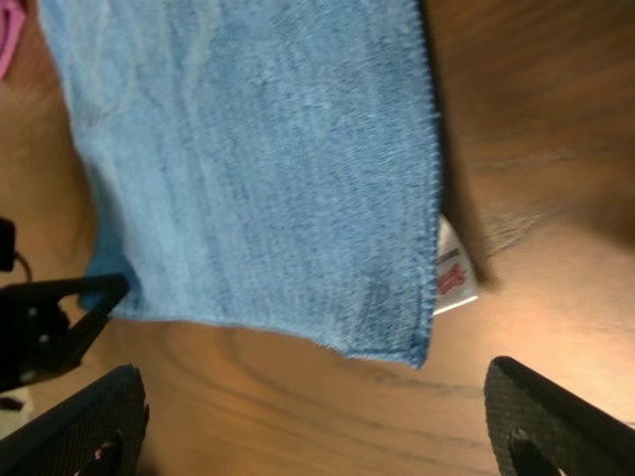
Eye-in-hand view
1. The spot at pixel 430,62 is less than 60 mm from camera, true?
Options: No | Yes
No
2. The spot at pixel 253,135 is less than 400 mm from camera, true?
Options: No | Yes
Yes
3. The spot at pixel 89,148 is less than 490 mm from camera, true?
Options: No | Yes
Yes
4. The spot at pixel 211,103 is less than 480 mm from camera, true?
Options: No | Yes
Yes
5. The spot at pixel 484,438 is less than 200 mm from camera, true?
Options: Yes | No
Yes
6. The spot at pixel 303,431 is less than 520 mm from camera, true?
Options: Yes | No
Yes
